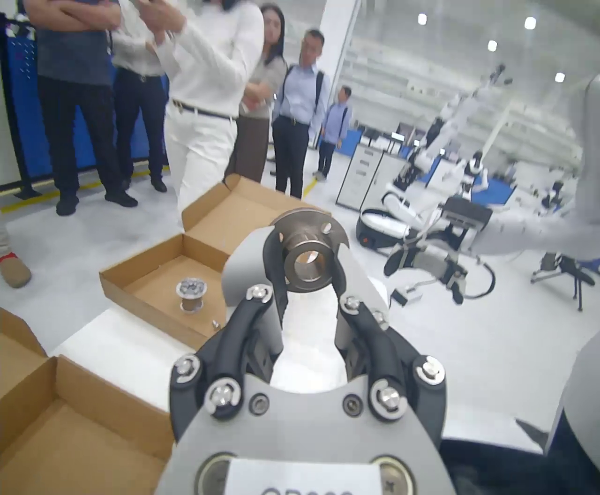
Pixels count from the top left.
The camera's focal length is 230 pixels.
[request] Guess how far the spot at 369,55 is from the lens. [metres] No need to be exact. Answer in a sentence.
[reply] From where the picture was taken, the spot at 369,55 is about 3.9 m away.
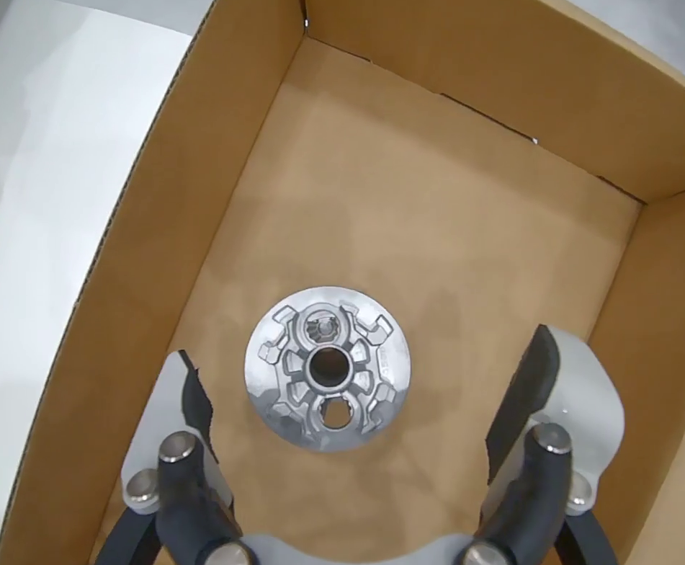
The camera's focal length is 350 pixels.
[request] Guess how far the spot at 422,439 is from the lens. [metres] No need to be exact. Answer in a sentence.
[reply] From where the picture was taken, the spot at 422,439 is about 0.2 m away.
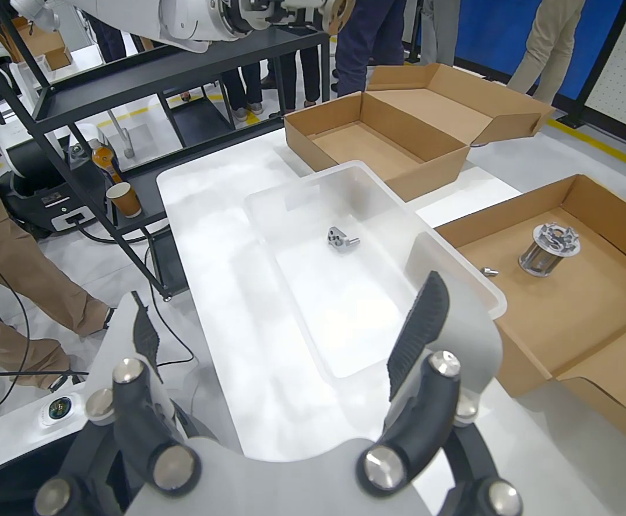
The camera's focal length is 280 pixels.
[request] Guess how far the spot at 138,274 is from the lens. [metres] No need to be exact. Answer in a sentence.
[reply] From where the picture was taken, the spot at 138,274 is about 1.3 m away.
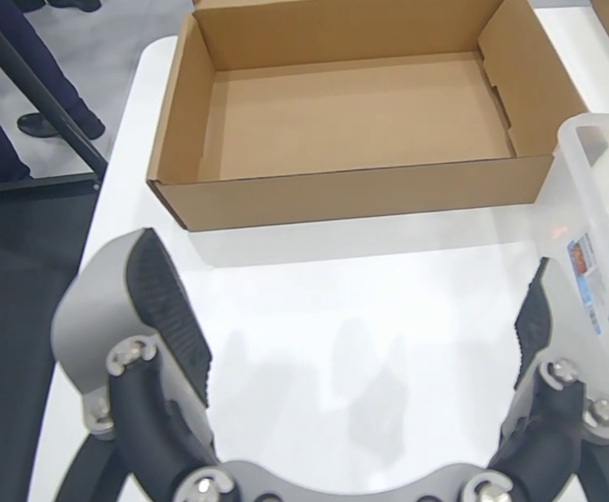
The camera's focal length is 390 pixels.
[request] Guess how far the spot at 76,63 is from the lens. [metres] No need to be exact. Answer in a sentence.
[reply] From where the picture was taken, the spot at 76,63 is about 1.3 m away.
